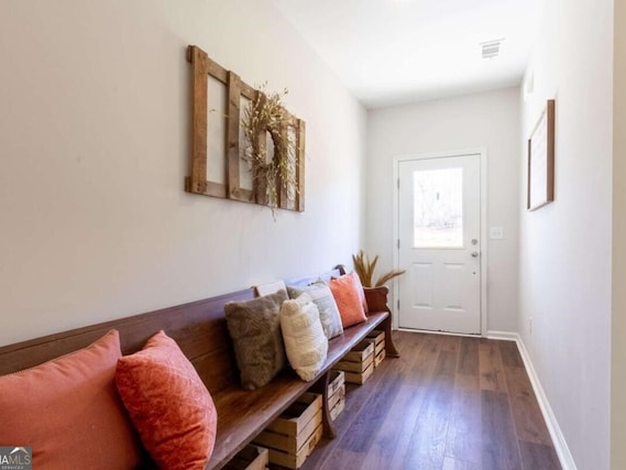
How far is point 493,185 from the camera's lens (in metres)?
3.87

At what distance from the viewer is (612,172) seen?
1181mm

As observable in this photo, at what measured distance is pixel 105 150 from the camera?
1.35 m

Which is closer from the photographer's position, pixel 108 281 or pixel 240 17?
pixel 108 281

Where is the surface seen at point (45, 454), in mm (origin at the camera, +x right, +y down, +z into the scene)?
(-655, 537, 880)

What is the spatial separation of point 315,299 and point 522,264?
7.92 ft

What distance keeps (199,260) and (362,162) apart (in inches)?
115

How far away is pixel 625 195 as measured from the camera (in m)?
1.15

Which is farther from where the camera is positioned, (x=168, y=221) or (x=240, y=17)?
(x=240, y=17)

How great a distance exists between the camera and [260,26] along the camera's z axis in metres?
2.30

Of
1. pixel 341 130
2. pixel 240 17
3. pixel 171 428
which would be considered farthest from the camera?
pixel 341 130

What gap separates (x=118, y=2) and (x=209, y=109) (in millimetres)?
573

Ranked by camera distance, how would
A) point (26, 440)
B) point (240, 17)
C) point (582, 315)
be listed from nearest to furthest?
point (26, 440) → point (582, 315) → point (240, 17)

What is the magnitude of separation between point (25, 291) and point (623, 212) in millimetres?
1910

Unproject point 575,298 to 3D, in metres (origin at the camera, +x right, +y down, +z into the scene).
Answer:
(1.19, 0.29, 1.62)

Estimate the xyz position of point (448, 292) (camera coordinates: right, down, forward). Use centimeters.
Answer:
(152, 65, 404)

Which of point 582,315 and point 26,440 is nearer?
point 26,440

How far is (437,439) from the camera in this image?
1980mm

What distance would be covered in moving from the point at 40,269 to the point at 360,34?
8.70 feet

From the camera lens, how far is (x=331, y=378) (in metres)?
2.28

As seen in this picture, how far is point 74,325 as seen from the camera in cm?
124

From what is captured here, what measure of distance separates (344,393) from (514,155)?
3018mm

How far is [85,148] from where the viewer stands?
4.20 feet
